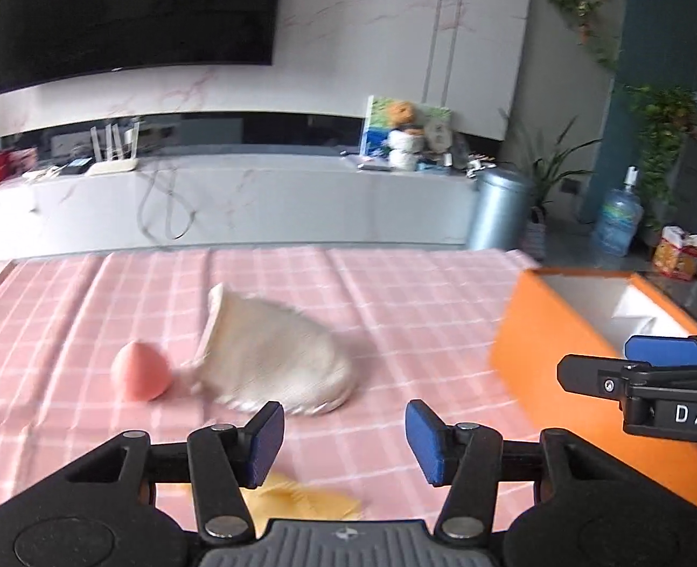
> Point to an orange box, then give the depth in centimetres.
column 549, row 354, 33 centimetres
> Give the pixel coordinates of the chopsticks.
can't see any chopsticks
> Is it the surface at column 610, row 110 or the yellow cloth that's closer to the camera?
the yellow cloth
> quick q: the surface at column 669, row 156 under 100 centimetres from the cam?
no
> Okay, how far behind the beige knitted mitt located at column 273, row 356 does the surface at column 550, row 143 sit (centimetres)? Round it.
159 centimetres
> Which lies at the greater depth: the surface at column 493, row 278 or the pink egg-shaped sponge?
the surface at column 493, row 278
